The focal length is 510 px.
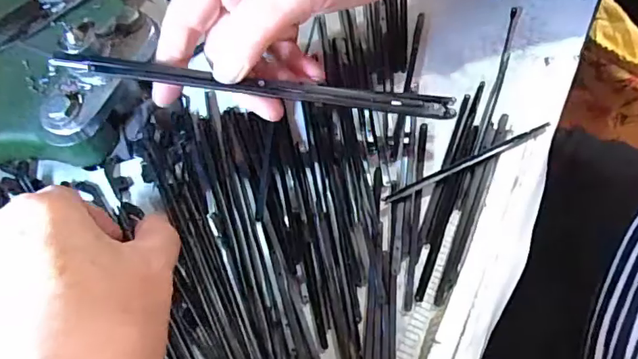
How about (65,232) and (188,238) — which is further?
(188,238)

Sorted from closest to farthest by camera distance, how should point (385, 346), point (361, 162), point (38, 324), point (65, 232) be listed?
1. point (38, 324)
2. point (65, 232)
3. point (385, 346)
4. point (361, 162)

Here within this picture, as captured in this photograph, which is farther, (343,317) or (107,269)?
(343,317)

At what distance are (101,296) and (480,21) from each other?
0.255 metres

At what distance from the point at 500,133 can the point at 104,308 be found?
207 millimetres

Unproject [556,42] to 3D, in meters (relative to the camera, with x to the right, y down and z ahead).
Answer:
(0.138, -0.080, 0.295)

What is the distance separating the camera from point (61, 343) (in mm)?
148

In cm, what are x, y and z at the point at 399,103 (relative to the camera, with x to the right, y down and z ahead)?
(3.9, -3.7, 24.6)

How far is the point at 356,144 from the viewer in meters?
0.274

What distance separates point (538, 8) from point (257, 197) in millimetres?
203

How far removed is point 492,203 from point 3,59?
0.275m

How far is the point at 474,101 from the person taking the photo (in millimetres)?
279

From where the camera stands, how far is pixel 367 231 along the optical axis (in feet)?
0.826

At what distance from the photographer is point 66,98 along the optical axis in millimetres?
250

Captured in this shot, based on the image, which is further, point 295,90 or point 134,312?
point 295,90

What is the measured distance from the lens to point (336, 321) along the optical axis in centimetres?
23.7

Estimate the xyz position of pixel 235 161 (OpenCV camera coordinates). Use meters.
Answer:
(-0.044, -0.010, 0.270)

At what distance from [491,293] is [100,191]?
0.677 feet

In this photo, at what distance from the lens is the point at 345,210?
10.06 inches

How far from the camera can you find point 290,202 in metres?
0.257

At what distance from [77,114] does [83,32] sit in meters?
0.040

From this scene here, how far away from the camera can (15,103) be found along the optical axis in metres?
0.271

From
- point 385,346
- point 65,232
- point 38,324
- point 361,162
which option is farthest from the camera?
point 361,162
